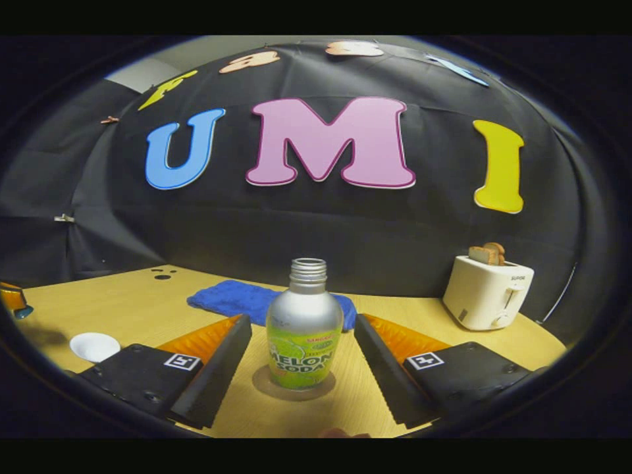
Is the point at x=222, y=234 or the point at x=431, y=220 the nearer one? the point at x=431, y=220
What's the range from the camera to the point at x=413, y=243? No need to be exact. 0.45 m
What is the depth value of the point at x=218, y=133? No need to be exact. 0.44 m
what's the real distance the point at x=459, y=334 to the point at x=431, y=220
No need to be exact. 0.29 m
